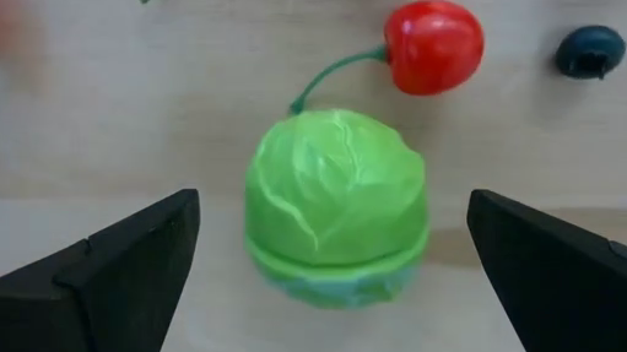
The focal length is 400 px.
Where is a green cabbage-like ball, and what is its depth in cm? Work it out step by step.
Position in the image: (334, 202)
Endpoints: (337, 110), (337, 307)
Span in pixels = 307 − 110 = 197 px
Real span ≈ 4.8 cm
Depth = focal length × real span / span in pixels = 400 × 4.8 / 197 = 9.7 cm
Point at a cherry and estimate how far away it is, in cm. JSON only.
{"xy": [434, 45], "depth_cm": 9.9}
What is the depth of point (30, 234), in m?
0.139
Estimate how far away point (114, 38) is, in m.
0.120
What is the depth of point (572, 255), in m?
0.072
